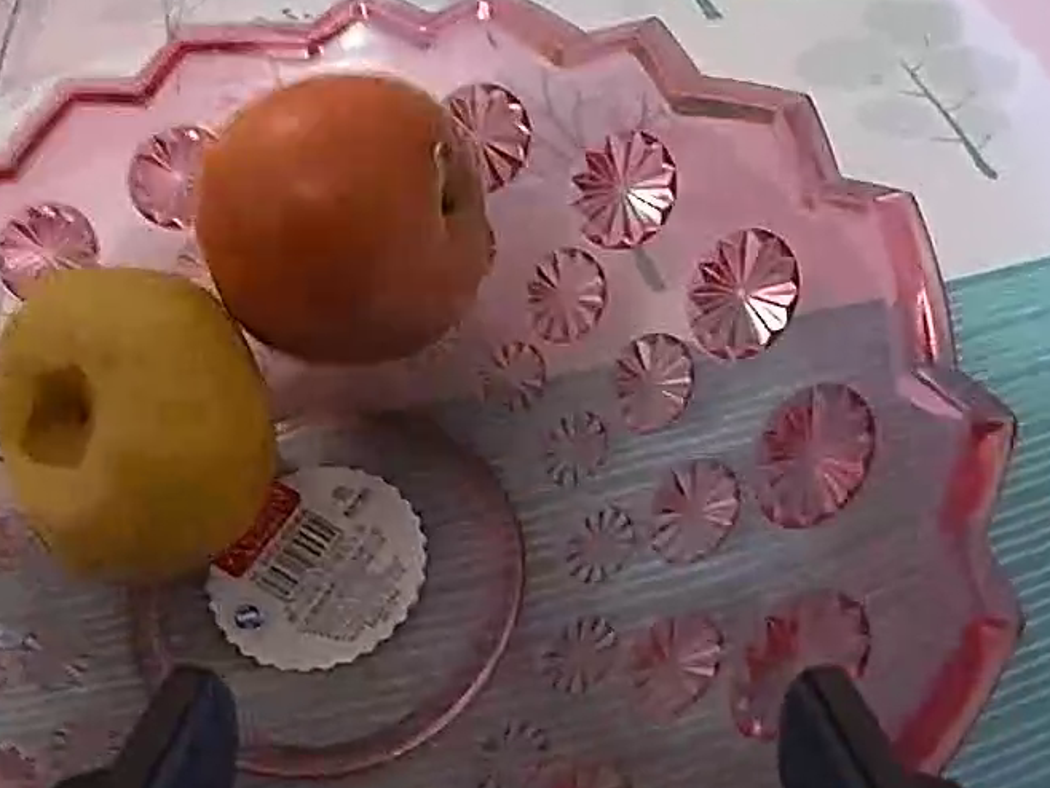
Q1. In a frame centered on the yellow apple located at (x=133, y=417) with image x pointing right, is the x coordinate of the red apple located at (x=347, y=219) positive or negative?
A1. positive

Q2. When the wrist drifts left in the image from above the red apple located at (x=347, y=219), is it going away from or toward the yellow apple located at (x=133, y=417)?
A2. toward

